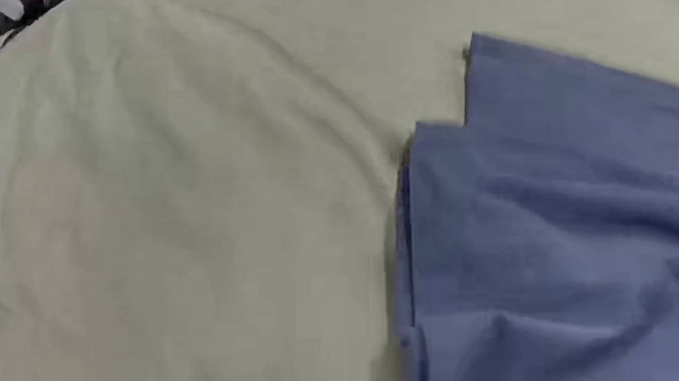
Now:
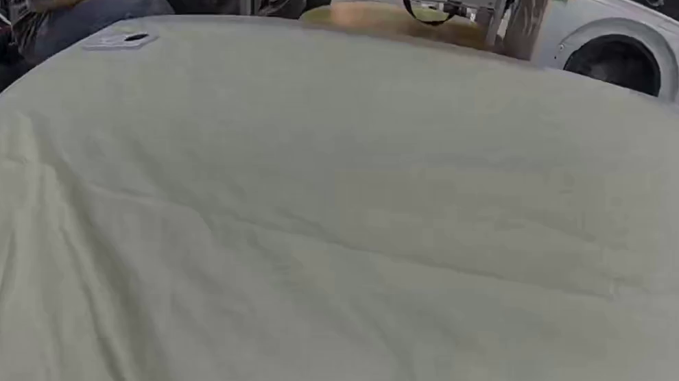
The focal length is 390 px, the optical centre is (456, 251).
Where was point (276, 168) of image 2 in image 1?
out of view
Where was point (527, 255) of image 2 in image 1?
[579, 30]
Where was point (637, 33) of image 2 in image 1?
out of view
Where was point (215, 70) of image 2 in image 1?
out of view
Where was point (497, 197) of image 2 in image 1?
[549, 4]
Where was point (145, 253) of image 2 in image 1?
[265, 17]
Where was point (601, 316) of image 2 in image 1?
[644, 67]
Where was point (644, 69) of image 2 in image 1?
out of view
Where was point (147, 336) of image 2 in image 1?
[275, 47]
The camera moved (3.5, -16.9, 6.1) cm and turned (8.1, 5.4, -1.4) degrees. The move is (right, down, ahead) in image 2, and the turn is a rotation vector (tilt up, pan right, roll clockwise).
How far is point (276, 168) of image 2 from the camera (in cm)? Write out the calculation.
In image 1: out of view, so can't triangulate
Depth ≈ 31.9 cm
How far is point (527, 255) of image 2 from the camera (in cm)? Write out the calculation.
In image 1: (579, 30)
Lens distortion: too large to triangulate
Depth ≈ 31.1 cm
